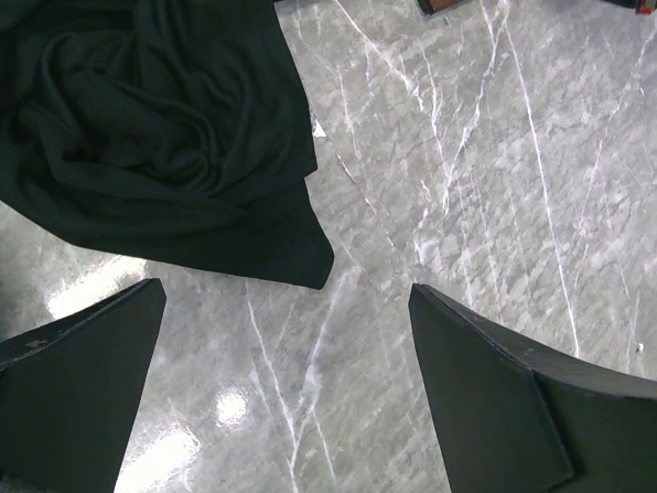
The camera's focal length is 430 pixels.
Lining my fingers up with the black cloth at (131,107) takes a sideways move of 0.096 metres to the left.
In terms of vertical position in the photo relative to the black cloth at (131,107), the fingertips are further down.
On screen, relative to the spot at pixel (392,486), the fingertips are higher.
